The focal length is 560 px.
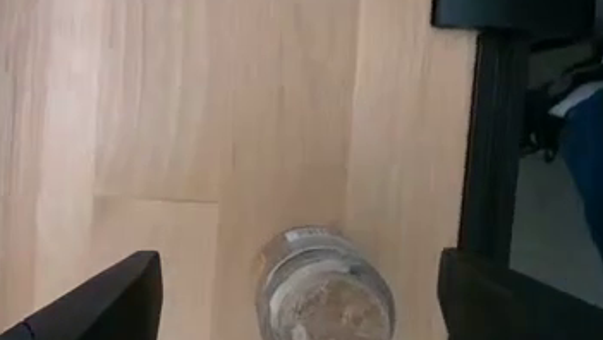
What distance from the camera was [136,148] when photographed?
7.80 inches

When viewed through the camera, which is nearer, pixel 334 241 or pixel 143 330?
pixel 143 330

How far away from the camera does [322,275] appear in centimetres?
15.0

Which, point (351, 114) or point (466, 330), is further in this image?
point (351, 114)

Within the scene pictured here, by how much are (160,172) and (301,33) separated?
7.2 cm

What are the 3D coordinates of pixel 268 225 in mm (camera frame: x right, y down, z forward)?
(-13, 21, 206)

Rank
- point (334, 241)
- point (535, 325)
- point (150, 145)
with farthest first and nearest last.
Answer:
point (150, 145) → point (334, 241) → point (535, 325)

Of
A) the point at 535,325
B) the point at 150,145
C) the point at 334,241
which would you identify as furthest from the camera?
the point at 150,145

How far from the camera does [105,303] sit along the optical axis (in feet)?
0.246

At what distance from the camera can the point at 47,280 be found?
197 mm

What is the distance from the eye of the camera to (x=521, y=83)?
20.9 centimetres

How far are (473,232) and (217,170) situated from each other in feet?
0.320

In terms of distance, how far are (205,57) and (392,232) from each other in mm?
94

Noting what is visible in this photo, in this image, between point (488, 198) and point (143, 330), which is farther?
point (488, 198)

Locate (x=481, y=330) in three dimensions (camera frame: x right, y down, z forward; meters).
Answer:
(0.028, 0.025, 0.090)

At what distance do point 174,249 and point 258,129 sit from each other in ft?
0.177

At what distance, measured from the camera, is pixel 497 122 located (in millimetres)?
210

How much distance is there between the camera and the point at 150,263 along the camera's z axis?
0.095m

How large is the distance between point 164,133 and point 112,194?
0.097ft

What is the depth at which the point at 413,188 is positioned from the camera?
8.33 inches

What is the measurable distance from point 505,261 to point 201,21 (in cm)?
14.3

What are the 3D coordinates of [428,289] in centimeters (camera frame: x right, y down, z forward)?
(4.7, 4.5, 21.5)

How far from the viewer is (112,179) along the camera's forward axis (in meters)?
0.198
